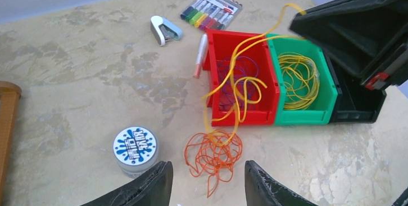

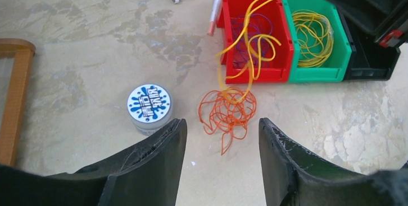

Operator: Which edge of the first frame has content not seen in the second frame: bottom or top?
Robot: top
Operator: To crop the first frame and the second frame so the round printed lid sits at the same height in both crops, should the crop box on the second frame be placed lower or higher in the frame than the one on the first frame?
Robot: higher
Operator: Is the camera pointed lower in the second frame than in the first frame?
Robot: yes
